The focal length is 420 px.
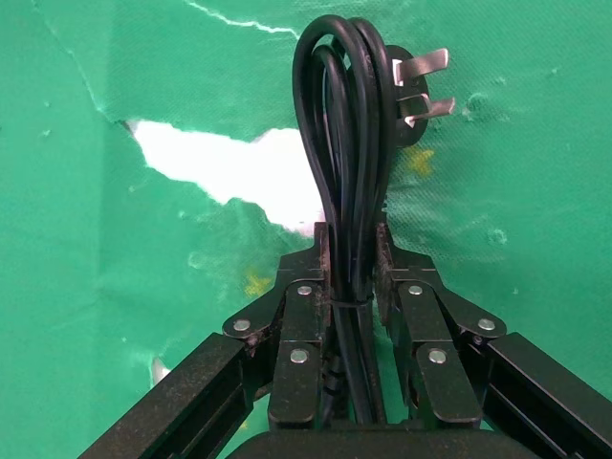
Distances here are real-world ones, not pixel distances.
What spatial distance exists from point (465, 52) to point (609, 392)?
156 mm

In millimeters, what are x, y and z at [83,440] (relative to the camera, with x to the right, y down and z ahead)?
(-124, 118, 235)

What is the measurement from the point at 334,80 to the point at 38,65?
0.559 ft

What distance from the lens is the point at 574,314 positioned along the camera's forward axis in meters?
0.17

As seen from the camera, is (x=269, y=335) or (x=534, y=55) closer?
(x=269, y=335)

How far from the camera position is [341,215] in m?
0.15

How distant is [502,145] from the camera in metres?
0.17

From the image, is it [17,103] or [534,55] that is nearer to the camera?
[534,55]

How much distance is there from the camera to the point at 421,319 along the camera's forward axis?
0.353 ft

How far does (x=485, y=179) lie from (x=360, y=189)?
0.208 ft

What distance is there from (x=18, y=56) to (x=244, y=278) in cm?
16.5

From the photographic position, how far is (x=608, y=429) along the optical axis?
76mm

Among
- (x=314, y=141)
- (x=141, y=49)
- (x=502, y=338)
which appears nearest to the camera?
(x=502, y=338)

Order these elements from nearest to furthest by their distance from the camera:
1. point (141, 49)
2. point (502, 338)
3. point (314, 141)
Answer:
point (502, 338), point (314, 141), point (141, 49)

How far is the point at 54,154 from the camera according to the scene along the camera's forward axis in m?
0.22

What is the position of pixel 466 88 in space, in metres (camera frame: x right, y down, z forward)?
(0.067, -0.059, 0.171)

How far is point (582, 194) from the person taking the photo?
0.16 m

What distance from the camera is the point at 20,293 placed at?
0.24m

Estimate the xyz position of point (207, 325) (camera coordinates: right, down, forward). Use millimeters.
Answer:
(-49, 48, 210)

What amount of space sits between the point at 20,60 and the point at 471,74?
22.4cm

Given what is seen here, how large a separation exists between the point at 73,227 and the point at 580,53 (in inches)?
9.82

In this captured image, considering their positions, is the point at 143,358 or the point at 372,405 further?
the point at 143,358

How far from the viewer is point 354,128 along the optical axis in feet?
0.47
